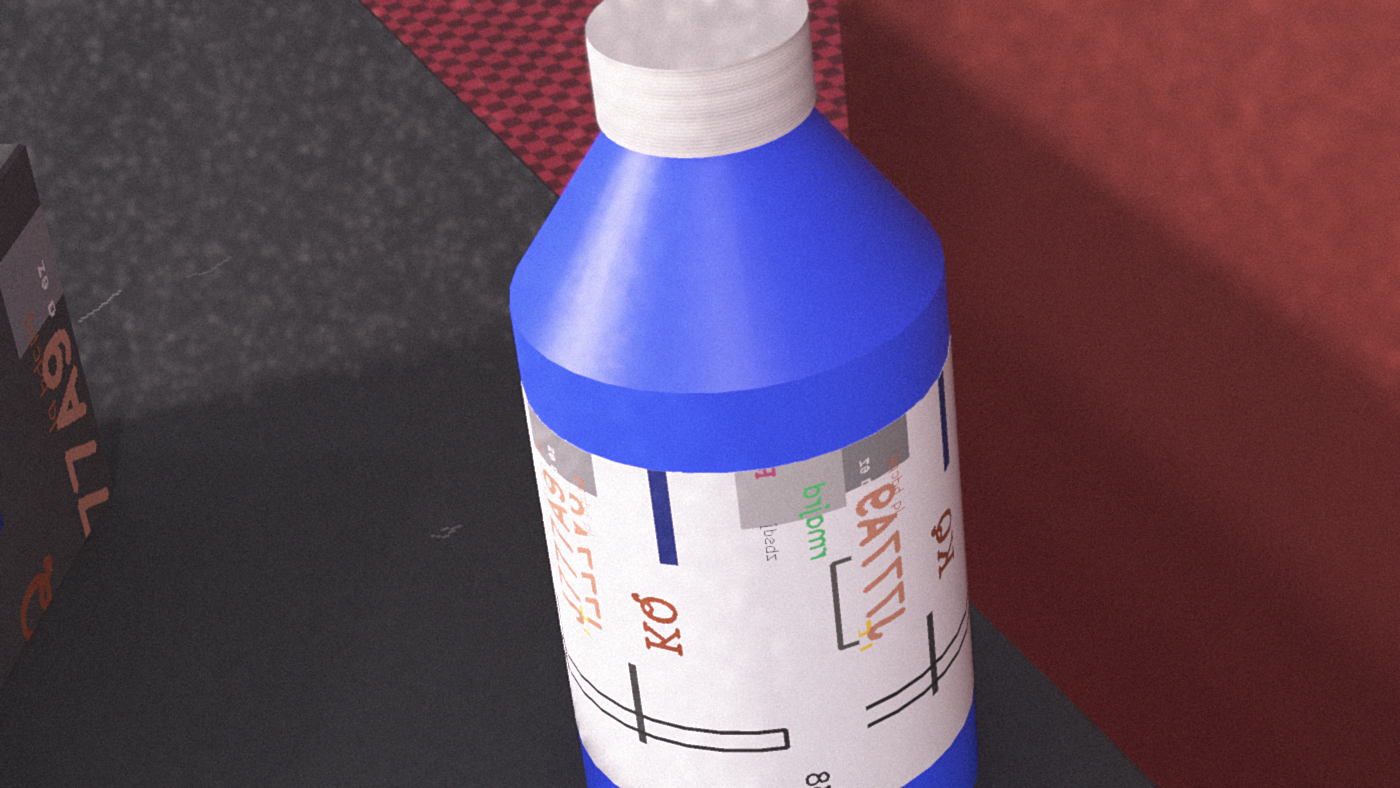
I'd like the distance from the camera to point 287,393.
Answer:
57.7 cm
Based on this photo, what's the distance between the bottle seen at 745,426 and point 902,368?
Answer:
2.4 cm
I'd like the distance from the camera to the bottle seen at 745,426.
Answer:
39.8 cm
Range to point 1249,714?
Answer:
80.9 cm
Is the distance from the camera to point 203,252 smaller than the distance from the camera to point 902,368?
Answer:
no
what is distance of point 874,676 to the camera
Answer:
42.7 cm
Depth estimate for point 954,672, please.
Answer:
44.3 cm
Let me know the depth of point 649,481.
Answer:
40.6 cm
